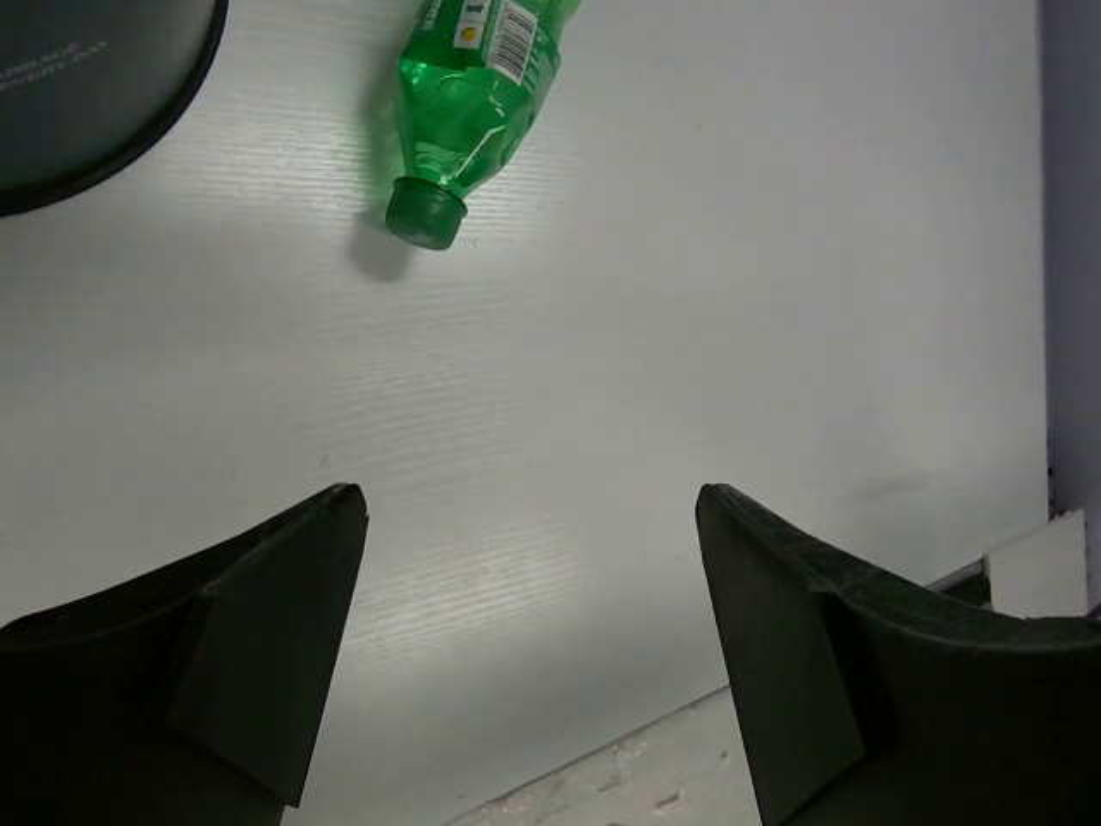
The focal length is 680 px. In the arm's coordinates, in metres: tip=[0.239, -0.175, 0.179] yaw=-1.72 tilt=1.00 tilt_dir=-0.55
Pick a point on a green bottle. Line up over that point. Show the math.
Green bottle: pixel (473, 95)
Going straight down, the gripper lands at: (342, 459)
Offset right in the image ≈ 0.040 m
Offset up in the image ≈ 0.146 m
Image right, in the arm's axes = (cos(yaw), sin(yaw)) = (cos(-1.72), sin(-1.72)) = (-0.149, -0.989)
Image up, in the arm's axes = (-sin(yaw), cos(yaw)) = (0.989, -0.149)
Move = offset right × image right + offset up × image up = 0.040 × (-0.149, -0.989) + 0.146 × (0.989, -0.149) = (0.138, -0.061) m
Goal = tip + move = (0.239, -0.175) + (0.138, -0.061) = (0.377, -0.236) m
Distance to move = √(0.138² + (-0.061)²) = 0.151 m
Lined up already (within 0.02 m)? 0.151 ≥ 0.02, so no
